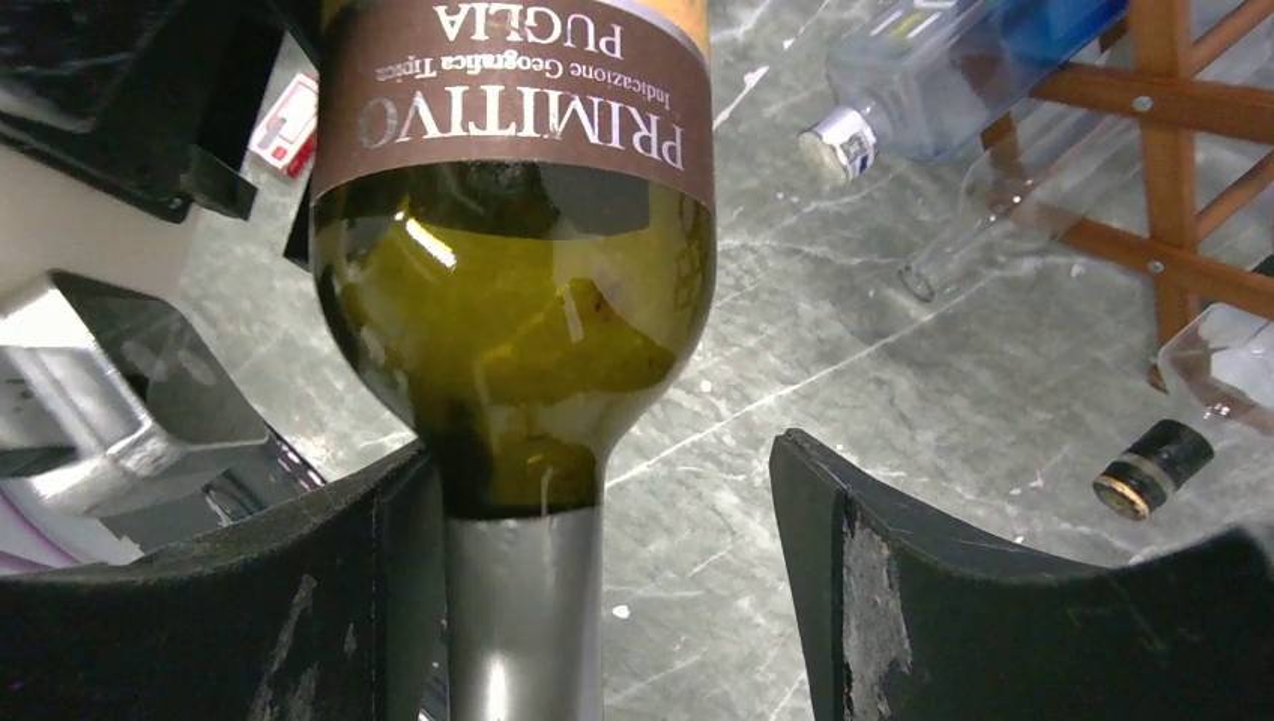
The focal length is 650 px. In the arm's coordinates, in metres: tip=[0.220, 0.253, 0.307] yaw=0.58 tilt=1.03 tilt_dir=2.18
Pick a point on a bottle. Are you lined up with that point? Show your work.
Bottle: at (516, 211)
Where the gripper would land if lowered straight down: (623, 439)
Offset right in the image ~ -0.012 m
Offset up in the image ~ 0.033 m
Image right, in the arm's axes = (cos(yaw), sin(yaw)) = (cos(0.58), sin(0.58)) = (0.836, 0.548)
Image up, in the arm's axes = (-sin(yaw), cos(yaw)) = (-0.548, 0.836)
Move = offset right * image right + offset up * image up = -0.012 * (0.836, 0.548) + 0.033 * (-0.548, 0.836) = (-0.028, 0.021) m
Goal = tip + move = (0.220, 0.253) + (-0.028, 0.021) = (0.192, 0.274) m
Distance to move = sqrt((-0.028)**2 + 0.021**2) = 0.035 m
Lined up (within 0.02 m)? 0.035 >= 0.02, so no
